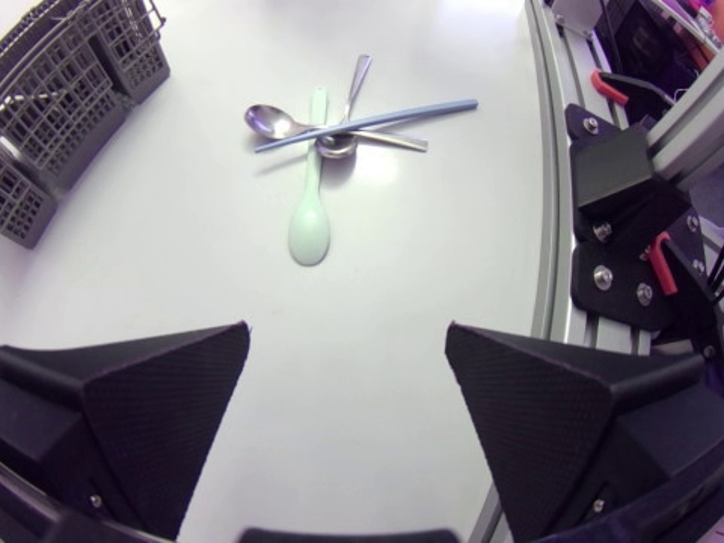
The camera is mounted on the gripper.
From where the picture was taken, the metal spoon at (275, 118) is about 21.5cm away.
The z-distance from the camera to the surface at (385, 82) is 24.6cm.
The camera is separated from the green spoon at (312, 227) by 20.0cm.
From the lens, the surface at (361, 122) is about 22.0cm away.
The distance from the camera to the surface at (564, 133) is 20.1cm.
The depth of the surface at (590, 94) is 21.7cm.
